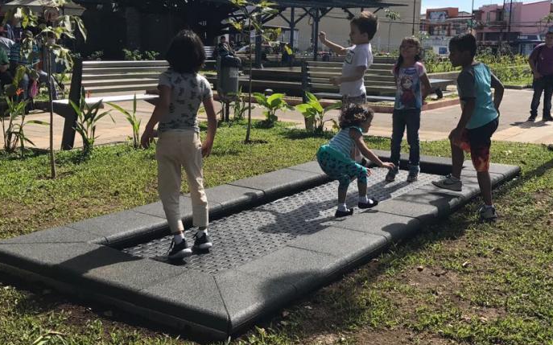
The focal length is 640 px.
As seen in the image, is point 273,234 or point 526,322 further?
point 273,234

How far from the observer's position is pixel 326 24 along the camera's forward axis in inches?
2581

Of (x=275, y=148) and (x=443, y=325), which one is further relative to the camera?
(x=275, y=148)

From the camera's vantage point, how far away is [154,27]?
35568 millimetres

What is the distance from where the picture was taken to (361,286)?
387cm

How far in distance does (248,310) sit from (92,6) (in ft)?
111

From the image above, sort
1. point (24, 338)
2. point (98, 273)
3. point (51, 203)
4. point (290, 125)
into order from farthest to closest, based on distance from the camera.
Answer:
point (290, 125) > point (51, 203) > point (98, 273) > point (24, 338)

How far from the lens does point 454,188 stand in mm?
5946

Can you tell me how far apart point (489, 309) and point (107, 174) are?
172 inches

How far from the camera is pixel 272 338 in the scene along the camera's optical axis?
10.4ft

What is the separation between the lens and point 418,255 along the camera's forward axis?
4.43 meters

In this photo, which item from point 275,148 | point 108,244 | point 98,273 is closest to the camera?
point 98,273

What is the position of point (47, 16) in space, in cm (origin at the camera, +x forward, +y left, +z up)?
(630, 226, 154)

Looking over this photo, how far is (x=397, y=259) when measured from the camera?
14.2 feet

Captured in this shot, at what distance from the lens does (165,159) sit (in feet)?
13.8

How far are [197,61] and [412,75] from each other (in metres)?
2.84

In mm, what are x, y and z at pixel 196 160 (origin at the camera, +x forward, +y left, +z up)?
(4227, 532, 80)

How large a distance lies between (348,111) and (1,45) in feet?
28.3

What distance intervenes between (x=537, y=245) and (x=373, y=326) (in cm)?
193

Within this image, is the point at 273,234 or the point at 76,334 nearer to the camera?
the point at 76,334

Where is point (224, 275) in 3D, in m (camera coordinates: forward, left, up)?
(3.70, 0.30, -0.59)

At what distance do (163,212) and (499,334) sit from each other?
278 centimetres

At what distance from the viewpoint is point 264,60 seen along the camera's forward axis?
31459 mm
